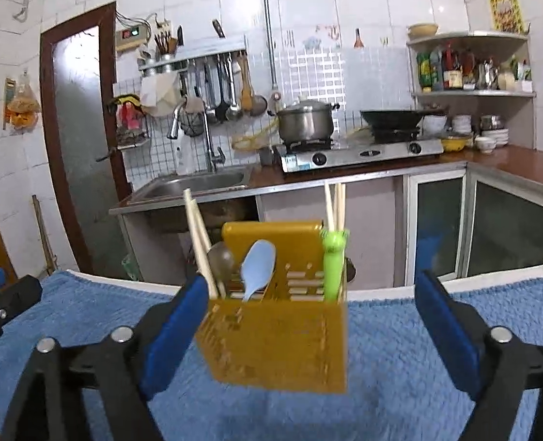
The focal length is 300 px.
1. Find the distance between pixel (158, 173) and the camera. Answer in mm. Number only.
1633
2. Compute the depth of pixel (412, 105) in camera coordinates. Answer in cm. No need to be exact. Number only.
154
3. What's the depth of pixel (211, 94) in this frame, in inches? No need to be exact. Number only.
56
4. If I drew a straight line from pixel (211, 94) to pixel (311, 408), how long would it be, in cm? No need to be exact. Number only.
149
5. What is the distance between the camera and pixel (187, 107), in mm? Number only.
1282
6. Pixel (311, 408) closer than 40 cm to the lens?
Yep.
